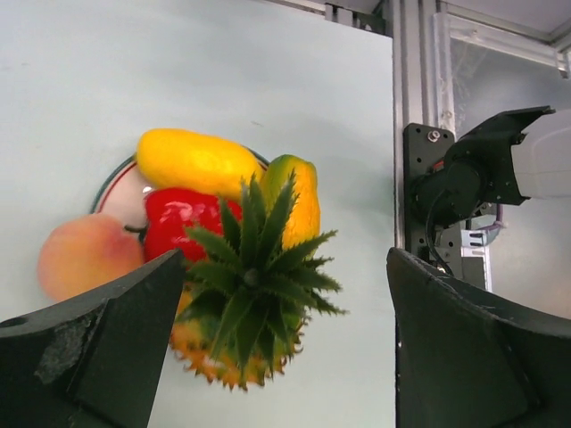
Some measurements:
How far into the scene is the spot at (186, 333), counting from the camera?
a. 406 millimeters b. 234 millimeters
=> b
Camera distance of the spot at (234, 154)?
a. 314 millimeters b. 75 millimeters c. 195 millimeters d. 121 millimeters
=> a
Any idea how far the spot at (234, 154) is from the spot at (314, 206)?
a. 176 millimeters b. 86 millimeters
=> b
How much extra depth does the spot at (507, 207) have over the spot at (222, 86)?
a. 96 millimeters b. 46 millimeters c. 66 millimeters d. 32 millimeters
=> c
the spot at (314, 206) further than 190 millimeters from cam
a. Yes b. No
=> a
